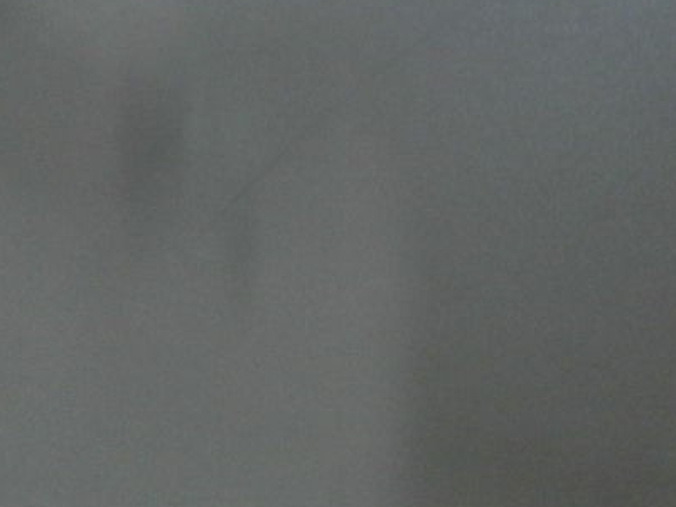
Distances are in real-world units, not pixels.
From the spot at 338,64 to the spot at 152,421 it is 14 centimetres.
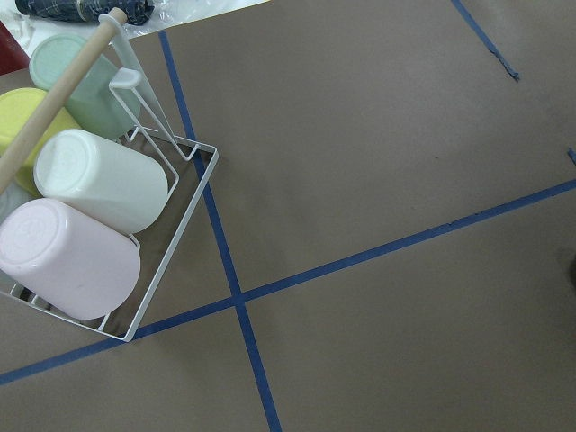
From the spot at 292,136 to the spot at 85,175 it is 26 centimetres.
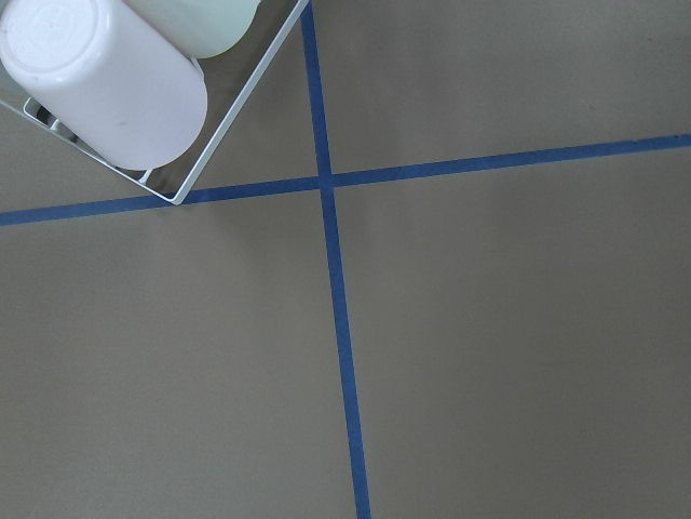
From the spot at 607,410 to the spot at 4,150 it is 49 centimetres.
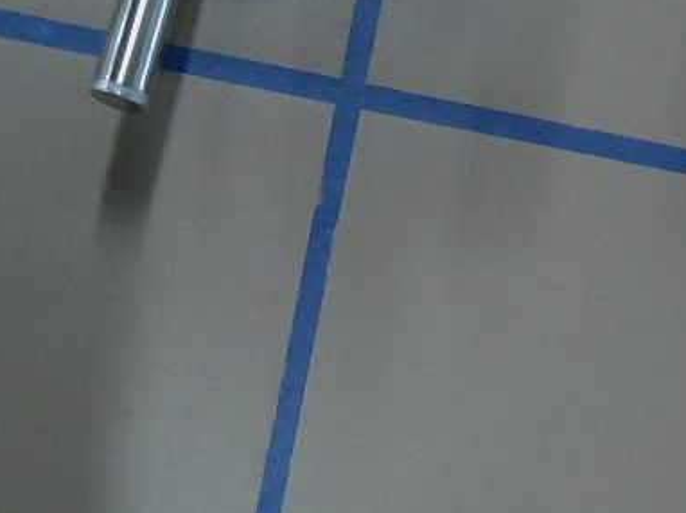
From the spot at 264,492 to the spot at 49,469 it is 8 centimetres.
